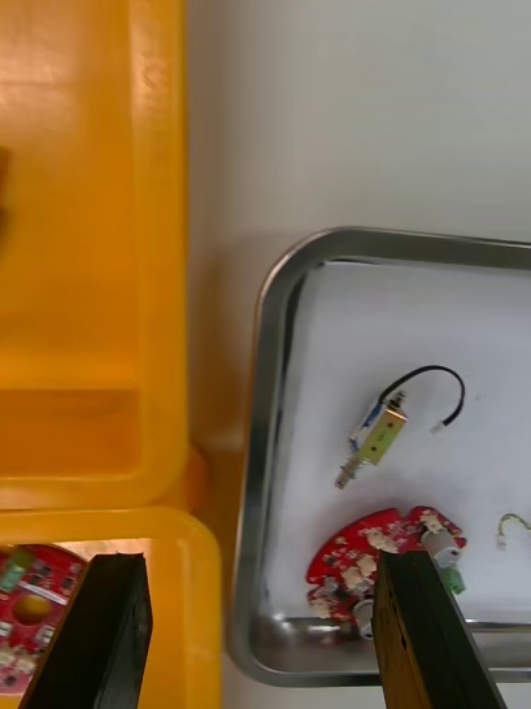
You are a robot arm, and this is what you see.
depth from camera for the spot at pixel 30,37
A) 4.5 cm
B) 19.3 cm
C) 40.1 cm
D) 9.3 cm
B
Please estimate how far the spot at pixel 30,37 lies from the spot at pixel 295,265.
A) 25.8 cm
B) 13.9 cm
B
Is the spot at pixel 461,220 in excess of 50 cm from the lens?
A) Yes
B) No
B
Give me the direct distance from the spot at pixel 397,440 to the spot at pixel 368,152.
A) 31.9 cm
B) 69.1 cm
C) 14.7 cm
C
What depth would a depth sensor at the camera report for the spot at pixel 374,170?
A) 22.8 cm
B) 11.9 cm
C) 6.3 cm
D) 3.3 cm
A
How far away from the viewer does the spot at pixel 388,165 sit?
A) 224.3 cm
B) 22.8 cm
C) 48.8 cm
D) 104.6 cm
B
